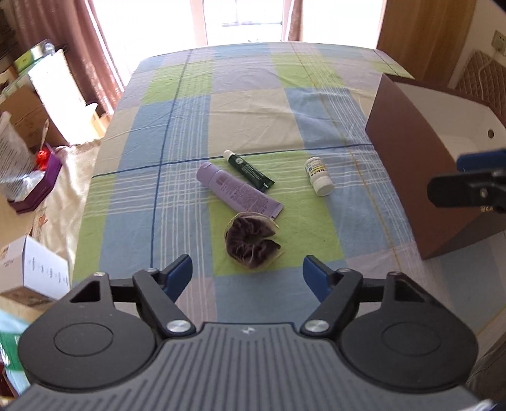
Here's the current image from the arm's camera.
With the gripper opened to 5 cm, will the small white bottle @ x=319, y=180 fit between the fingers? Yep
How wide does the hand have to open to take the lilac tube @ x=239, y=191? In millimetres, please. 36 mm
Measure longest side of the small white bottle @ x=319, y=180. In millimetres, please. 54 mm
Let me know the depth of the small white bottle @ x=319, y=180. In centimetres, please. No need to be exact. 28 cm
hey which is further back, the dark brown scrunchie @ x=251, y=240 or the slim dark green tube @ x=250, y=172 The slim dark green tube
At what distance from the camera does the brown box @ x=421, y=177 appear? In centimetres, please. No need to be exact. 24 cm
